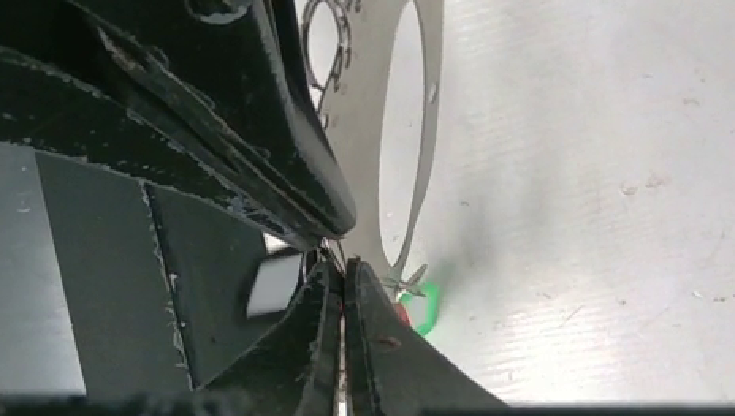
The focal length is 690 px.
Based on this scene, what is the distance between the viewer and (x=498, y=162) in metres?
0.352

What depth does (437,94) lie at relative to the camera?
35.6 cm

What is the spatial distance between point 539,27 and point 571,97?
0.128 ft

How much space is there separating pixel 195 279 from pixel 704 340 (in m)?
0.265

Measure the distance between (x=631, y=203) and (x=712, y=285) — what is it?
5.4 cm

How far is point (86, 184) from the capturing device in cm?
39.2

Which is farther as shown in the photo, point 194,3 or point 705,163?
point 705,163

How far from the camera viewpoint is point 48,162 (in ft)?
1.303

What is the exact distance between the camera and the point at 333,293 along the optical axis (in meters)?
0.120

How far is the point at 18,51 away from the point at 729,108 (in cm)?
33.5

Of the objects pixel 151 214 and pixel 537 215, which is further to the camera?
pixel 151 214

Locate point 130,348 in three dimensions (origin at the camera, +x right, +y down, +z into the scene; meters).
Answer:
(-0.136, 0.080, 0.389)

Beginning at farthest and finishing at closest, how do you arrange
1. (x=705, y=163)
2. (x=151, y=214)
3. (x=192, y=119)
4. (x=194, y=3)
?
(x=151, y=214)
(x=705, y=163)
(x=192, y=119)
(x=194, y=3)

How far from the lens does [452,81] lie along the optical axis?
355 millimetres

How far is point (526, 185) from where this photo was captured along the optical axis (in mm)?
349

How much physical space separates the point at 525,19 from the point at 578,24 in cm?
2.7

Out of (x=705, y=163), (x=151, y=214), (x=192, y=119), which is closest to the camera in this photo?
(x=192, y=119)

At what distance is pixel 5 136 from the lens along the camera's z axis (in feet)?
0.300

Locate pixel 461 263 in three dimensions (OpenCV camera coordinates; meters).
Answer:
(0.048, 0.028, 0.356)

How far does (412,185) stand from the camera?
1.180ft

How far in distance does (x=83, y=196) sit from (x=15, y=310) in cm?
8.2

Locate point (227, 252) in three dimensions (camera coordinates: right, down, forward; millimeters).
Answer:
(-78, 24, 380)
